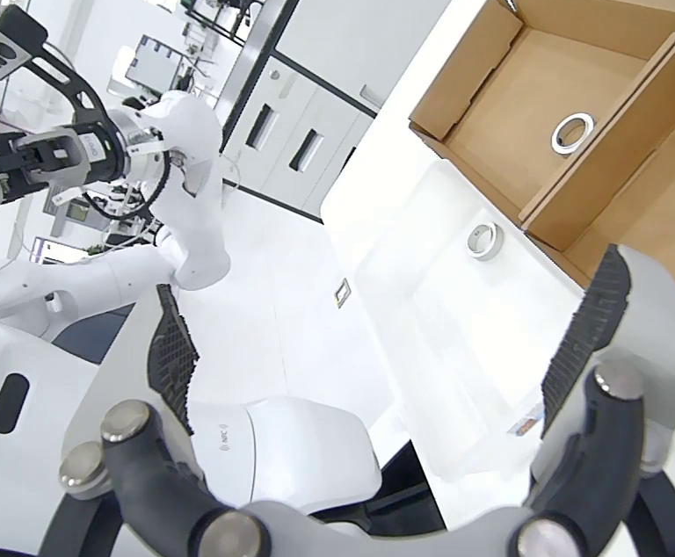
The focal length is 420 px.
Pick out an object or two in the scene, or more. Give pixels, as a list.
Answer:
- metal ring (571, 130)

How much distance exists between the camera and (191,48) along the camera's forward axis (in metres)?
5.134

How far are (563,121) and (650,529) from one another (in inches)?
18.68

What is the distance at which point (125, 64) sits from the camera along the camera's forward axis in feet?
17.389

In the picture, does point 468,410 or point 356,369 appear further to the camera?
point 356,369

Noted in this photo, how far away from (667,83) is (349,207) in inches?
24.60

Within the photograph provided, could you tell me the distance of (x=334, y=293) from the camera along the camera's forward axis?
2330mm

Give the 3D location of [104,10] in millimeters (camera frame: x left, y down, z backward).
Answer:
(2815, -3186, -5146)

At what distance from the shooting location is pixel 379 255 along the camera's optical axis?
2.277ft

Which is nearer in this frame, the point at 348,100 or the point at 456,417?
the point at 456,417

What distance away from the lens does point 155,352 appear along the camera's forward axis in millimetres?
103

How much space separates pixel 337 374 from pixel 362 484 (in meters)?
1.491

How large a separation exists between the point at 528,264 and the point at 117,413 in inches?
17.26

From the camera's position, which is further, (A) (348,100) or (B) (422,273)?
(A) (348,100)

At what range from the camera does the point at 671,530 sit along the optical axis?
0.211 feet

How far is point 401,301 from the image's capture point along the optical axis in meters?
0.632

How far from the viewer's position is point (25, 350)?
49.0 cm

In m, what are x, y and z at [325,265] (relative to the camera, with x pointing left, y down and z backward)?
(0.100, -0.067, -2.523)
